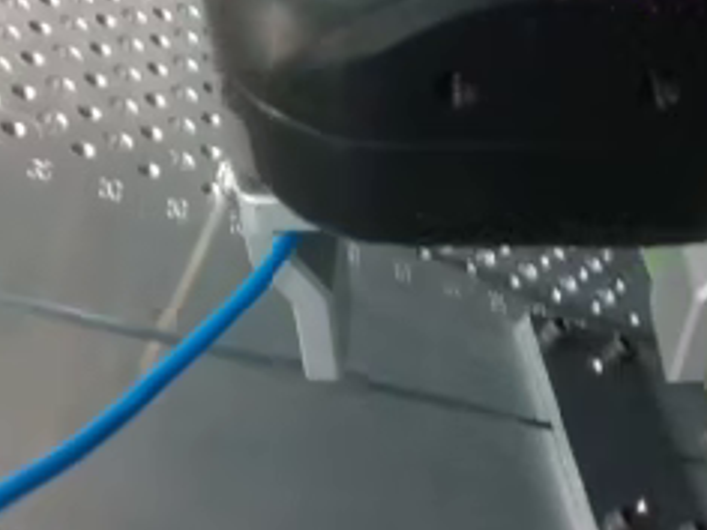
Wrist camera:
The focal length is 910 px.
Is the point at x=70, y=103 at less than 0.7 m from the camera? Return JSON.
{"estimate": true}

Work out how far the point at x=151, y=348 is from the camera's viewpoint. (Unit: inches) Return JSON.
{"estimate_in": 9.7}

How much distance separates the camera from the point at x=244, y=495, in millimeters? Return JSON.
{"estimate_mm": 224}

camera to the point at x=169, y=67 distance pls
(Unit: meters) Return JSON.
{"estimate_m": 0.349}

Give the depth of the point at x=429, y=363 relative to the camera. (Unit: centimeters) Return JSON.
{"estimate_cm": 29.1}

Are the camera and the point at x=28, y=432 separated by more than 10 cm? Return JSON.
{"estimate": true}

